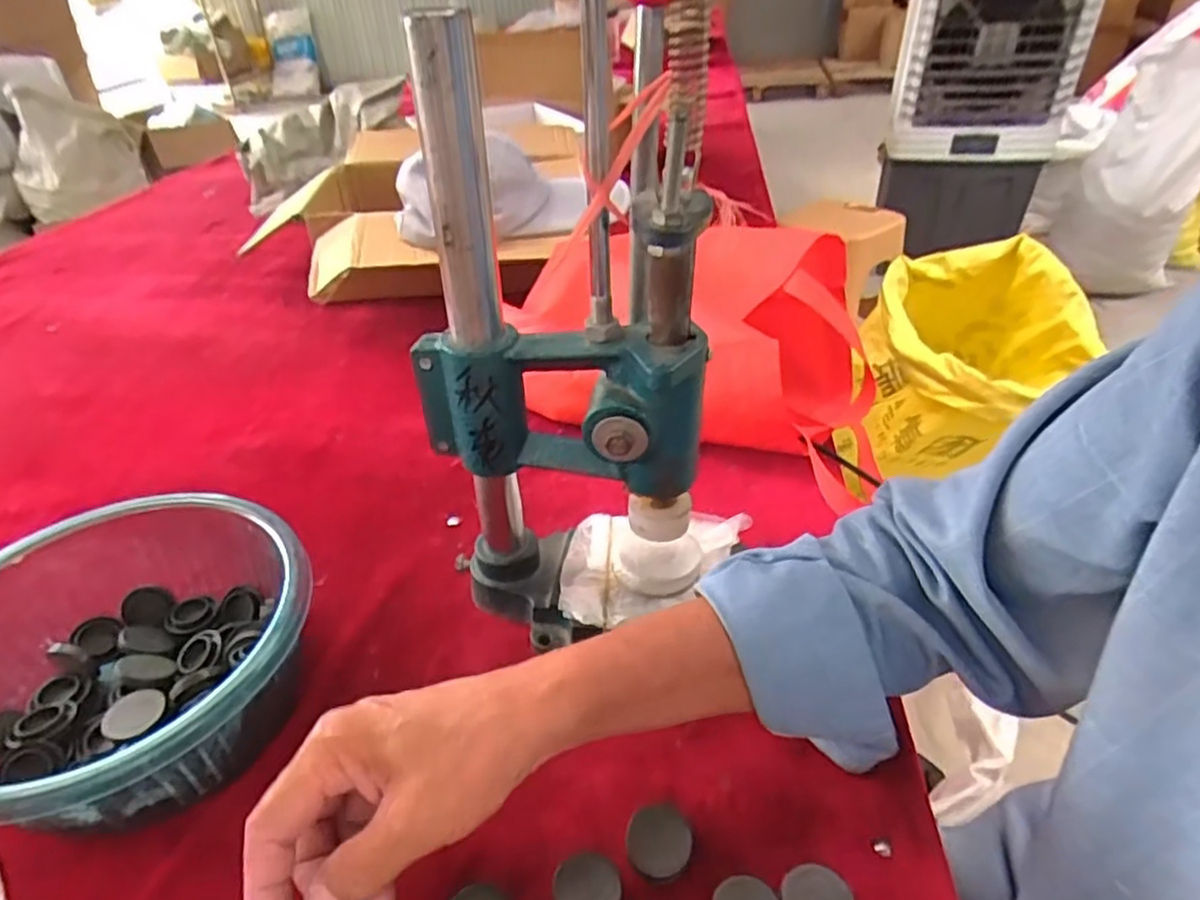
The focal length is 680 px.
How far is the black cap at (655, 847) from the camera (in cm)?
34.8
